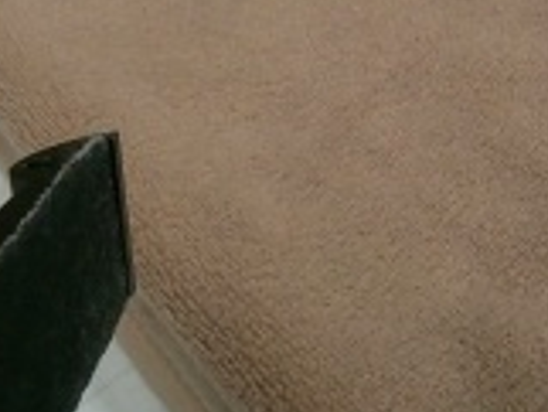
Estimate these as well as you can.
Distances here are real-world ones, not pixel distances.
est. distance the point at (413, 321) to the point at (59, 124) ... 10.7 centimeters.
the point at (481, 151) depth value ... 18.5 centimeters.
depth of the point at (93, 206) ... 9.4 centimeters.
